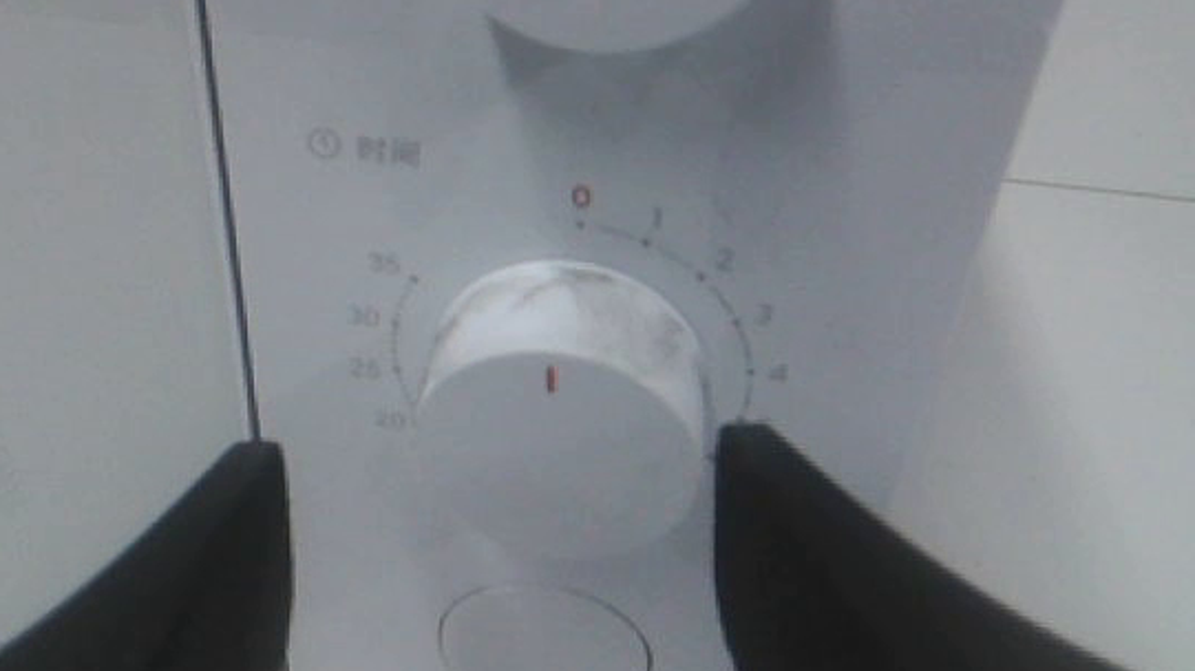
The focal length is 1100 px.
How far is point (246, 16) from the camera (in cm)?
12.6
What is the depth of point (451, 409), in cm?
13.4
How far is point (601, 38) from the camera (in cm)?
10.4
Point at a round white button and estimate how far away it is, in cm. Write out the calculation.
Location: (546, 656)
Edge pixels: (442, 658), (650, 658)
Span in the image = 650 - 442 = 208 px
True span: about 3.5 cm
Depth = focal length * true span / span in the image = 1100 * 3.5 / 208 = 18.5 cm
